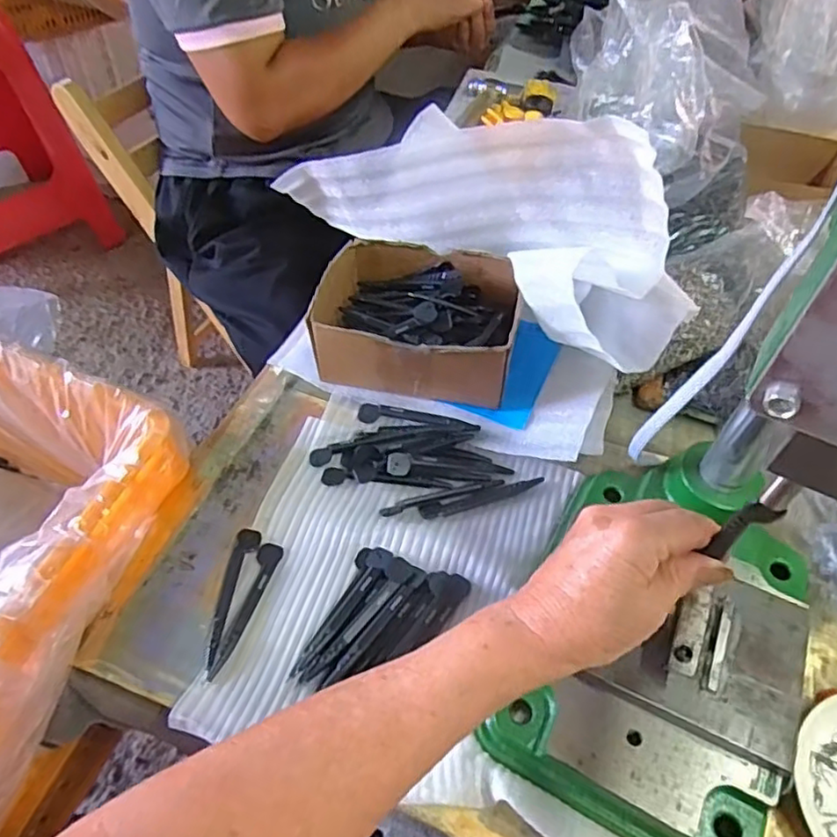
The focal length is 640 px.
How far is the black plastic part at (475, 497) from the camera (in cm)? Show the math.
Opposite edges: (421, 515), (544, 479)
Real size ≈ 9.8 cm
Apparent size = √((544 - 421)² + (515 - 479)²) = 128 px
Distance = focal length × real size / apparent size = 640 × 9.8 / 128 = 49.0 cm
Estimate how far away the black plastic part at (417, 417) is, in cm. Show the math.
Opposite edges: (357, 416), (478, 425)
Real size ≈ 10.0 cm
Apparent size = √((478 - 357)² + (425 - 416)²) = 121 px
Distance = focal length × real size / apparent size = 640 × 10.0 / 121 = 52.9 cm
